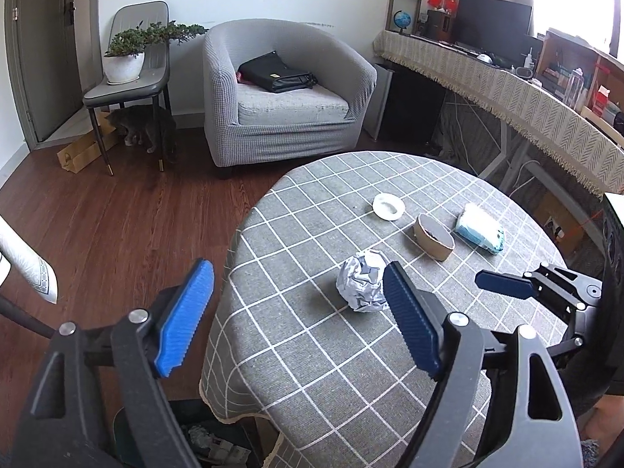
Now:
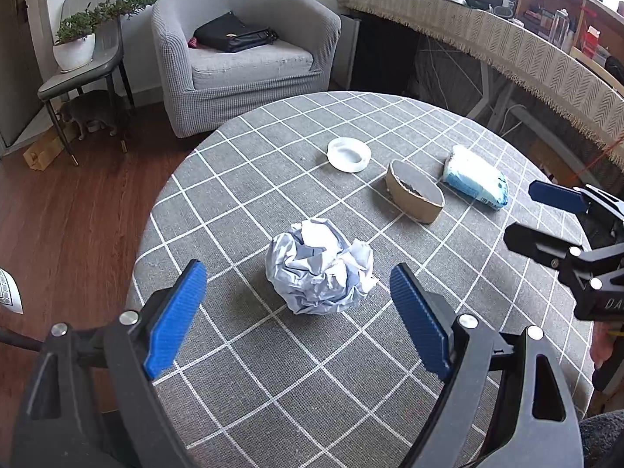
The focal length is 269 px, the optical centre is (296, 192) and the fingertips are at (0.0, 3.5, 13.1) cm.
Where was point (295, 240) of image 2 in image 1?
[359, 262]
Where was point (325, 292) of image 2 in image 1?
[377, 295]
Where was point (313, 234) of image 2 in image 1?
[371, 259]
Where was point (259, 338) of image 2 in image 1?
[328, 326]
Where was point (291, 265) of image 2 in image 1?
[358, 277]
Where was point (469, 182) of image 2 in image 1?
[474, 233]
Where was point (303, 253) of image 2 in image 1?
[364, 270]
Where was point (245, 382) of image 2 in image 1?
[318, 355]
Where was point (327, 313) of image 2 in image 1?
[374, 311]
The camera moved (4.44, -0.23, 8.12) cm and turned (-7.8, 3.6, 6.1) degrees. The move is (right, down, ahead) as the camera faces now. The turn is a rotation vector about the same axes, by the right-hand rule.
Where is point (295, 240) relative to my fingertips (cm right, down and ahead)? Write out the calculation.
Same point in image 1: (359, 262)
Lens distortion: too large to triangulate
Depth by eye: about 14.2 cm
Right of the camera = (x - centre x) * depth / focal length = (295 - 296) * 14.2 / 269 = -0.1 cm
Down from the camera = (y - centre y) * depth / focal length = (240 - 192) * 14.2 / 269 = 2.5 cm
Offset = (right, down, depth) - fingertips = (-0.1, 2.5, 14.2) - (0.0, 3.5, 13.1) = (-0.1, -1.0, 1.1) cm
Between the fingers? maybe
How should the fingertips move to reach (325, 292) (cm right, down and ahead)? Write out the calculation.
Same point in image 1: (377, 295)
Lens distortion: too large to triangulate
Depth by eye: about 12.7 cm
Right of the camera: about 1.5 cm
Down from the camera: about 5.0 cm
Offset = (right, down, depth) - fingertips = (1.5, 5.0, 12.7) - (0.0, 3.5, 13.1) = (1.5, 1.5, -0.4) cm
Between the fingers? maybe
